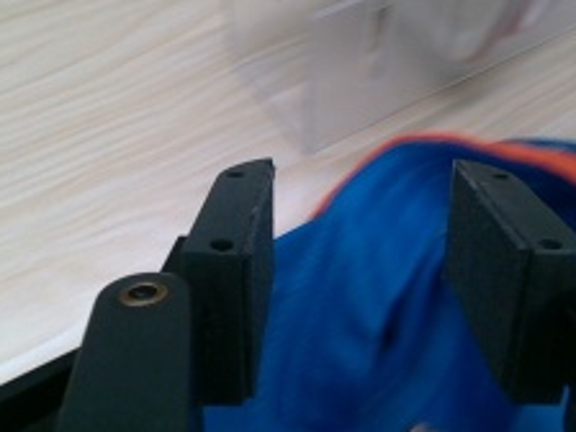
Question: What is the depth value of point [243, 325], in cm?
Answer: I'd say 8.2 cm.

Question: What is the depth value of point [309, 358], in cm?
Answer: I'd say 15.1 cm.

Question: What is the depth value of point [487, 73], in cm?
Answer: I'd say 25.7 cm.

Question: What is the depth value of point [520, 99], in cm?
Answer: I'd say 24.8 cm.

